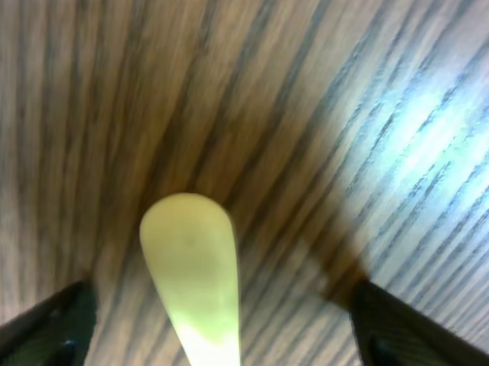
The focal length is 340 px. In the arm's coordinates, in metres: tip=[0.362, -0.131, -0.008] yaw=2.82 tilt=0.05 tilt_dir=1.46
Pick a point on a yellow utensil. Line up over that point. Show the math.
Yellow utensil: pixel (185, 228)
Where the gripper would land: (217, 301)
Gap right in the image ≈ -0.007 m
Gap up in the image ≈ 0.028 m
Image right, in the arm's axes = (cos(yaw), sin(yaw)) = (cos(2.82), sin(2.82)) = (-0.949, 0.316)
Image up, in the arm's axes = (-sin(yaw), cos(yaw)) = (-0.316, -0.949)
Move = gap right · image right + gap up · image up = -0.007 · (-0.949, 0.316) + 0.028 · (-0.316, -0.949) = (-0.002, -0.029) m
Goal = tip + move = (0.362, -0.131) + (-0.002, -0.029) = (0.360, -0.160) m
Length of the move = √((-0.002)² + (-0.029)²) = 0.029 m
Lined up before the move (within 0.02 m)? 0.029 ≥ 0.02, so no
